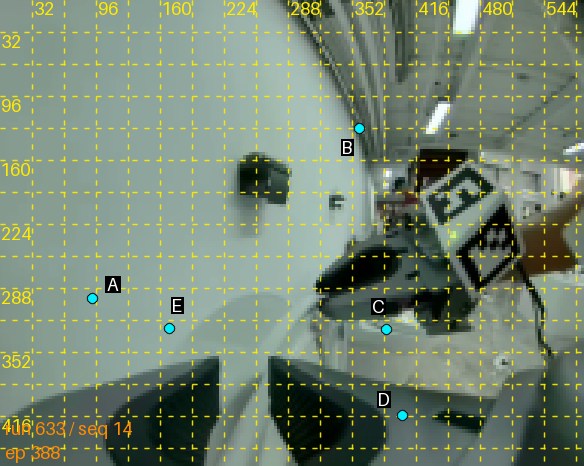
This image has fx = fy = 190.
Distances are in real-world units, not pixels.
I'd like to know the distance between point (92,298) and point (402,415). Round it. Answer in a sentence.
It's about 43 cm.
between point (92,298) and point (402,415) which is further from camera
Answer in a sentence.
Point (92,298) is the farther one.
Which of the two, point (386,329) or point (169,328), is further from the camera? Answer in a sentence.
It's point (386,329).
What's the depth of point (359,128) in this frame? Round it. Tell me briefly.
371 cm from the camera.
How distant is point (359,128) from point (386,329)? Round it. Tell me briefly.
Around 385 cm.
